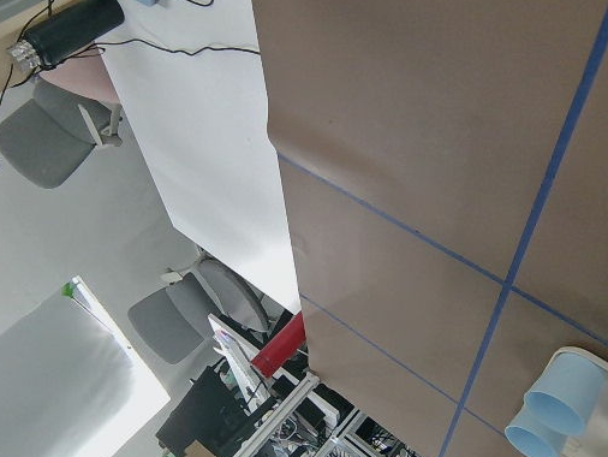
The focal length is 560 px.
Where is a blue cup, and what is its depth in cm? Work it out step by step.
Position in the image: (562, 397)
Edges: (546, 425), (589, 361)
Size in pixels = √((589 - 546)² + (425 - 361)²) = 77 px
Real size ≈ 9.6 cm
Distance from the camera = focal length × real size / size in pixels = 560 × 9.6 / 77 = 69.8 cm
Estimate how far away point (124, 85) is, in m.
1.33
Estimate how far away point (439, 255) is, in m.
0.76
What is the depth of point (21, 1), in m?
0.43
